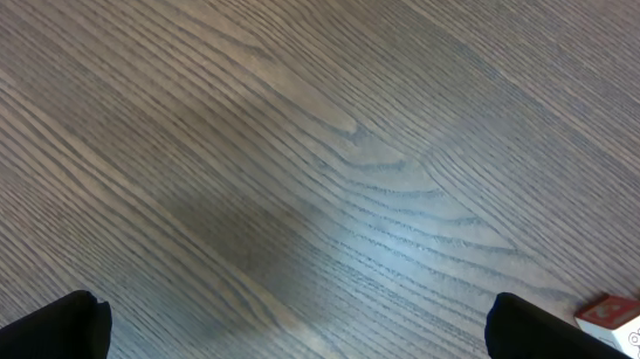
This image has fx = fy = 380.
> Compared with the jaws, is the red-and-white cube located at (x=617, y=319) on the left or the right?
right
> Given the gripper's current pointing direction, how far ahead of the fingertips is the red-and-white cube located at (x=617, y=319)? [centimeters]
9
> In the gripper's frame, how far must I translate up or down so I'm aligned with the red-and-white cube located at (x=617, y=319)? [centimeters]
down: 10
